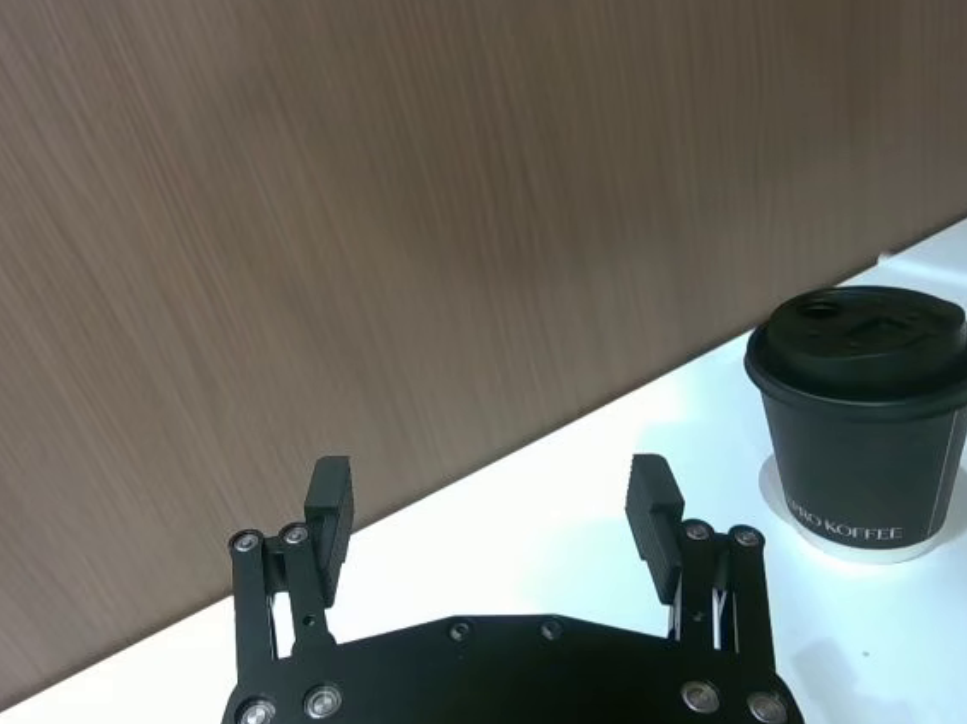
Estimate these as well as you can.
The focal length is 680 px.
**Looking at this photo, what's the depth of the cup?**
10.0 inches.

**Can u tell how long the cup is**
4.7 inches.

